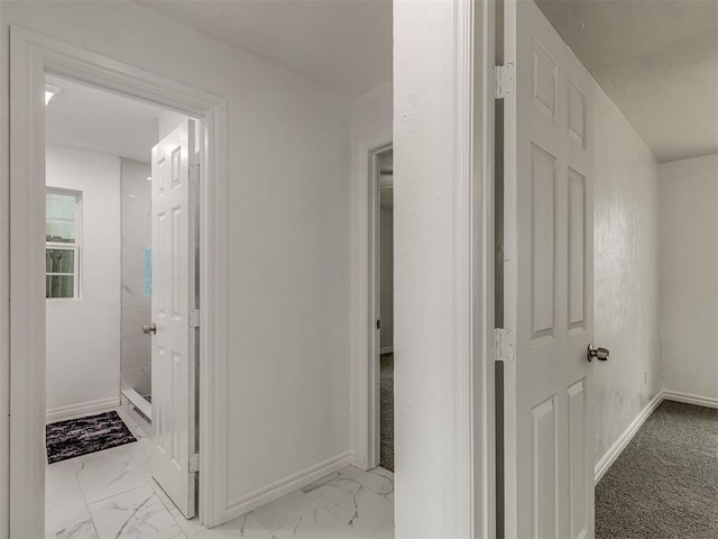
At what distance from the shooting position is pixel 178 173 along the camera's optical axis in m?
2.16

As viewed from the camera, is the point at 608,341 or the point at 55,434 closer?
the point at 608,341

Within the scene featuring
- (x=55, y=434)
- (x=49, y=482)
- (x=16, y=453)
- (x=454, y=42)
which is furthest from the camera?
(x=55, y=434)

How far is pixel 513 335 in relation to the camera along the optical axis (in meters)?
1.05

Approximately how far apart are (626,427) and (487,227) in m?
2.88

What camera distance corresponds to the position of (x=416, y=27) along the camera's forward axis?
1085 millimetres

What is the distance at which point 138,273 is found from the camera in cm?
407

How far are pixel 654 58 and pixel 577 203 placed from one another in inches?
50.4

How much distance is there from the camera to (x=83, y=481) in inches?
95.3

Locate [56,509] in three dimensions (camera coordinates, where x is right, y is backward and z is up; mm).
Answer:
(-1647, -2131, -1305)

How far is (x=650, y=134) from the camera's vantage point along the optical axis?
3.20 meters

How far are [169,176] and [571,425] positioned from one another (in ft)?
7.67

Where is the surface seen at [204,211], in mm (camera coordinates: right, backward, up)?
(-778, -1973, 291)

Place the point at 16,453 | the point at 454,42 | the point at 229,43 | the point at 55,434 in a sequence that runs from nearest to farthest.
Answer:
the point at 454,42 → the point at 16,453 → the point at 229,43 → the point at 55,434

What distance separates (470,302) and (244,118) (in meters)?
1.70

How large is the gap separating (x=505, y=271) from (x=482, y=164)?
0.29 metres

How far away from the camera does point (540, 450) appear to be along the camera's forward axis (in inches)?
46.9

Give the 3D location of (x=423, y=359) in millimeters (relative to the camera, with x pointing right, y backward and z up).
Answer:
(175, -1061, -245)

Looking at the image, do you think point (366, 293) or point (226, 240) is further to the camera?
point (366, 293)

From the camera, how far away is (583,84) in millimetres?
1567

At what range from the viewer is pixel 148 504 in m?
2.15

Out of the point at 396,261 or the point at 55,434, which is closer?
the point at 396,261

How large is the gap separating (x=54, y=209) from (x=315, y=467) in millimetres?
3394
